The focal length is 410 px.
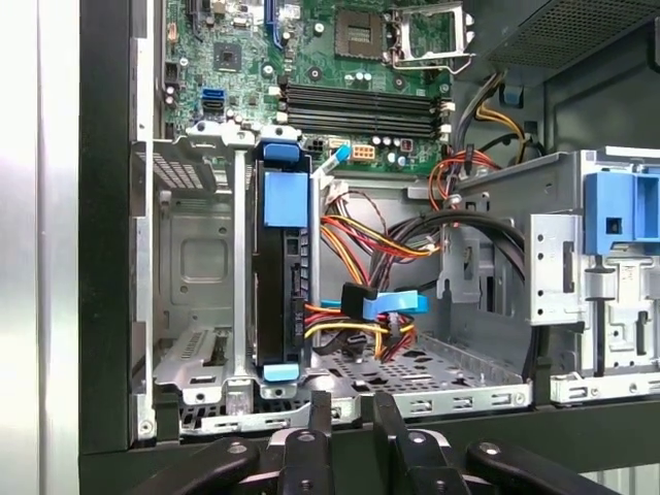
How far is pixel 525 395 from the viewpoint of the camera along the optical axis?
215 mm

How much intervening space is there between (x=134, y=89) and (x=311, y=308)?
0.414ft

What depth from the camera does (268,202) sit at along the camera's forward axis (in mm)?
197

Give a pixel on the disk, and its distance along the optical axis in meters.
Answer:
[284,290], 0.204 meters

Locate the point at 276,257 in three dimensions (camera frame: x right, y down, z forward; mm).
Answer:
(-26, 2, 203)

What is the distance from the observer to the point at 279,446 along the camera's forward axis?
10.9 cm

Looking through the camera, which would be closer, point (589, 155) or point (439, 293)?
point (589, 155)

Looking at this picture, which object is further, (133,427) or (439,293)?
(439,293)

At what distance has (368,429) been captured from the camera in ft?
0.627

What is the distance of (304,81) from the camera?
34.7 centimetres

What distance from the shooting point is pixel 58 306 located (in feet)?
1.051

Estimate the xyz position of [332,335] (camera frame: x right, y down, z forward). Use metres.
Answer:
(0.002, 0.061, 0.303)

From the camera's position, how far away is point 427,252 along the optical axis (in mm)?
317

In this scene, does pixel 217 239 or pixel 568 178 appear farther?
pixel 217 239

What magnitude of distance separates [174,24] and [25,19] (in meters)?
0.115

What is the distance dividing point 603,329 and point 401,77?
259mm

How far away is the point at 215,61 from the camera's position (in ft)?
1.082

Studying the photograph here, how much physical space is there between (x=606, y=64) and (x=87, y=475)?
0.444 metres
